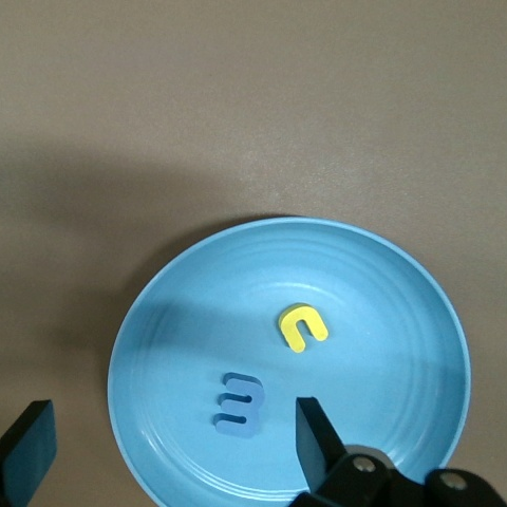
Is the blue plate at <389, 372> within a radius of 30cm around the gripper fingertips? yes
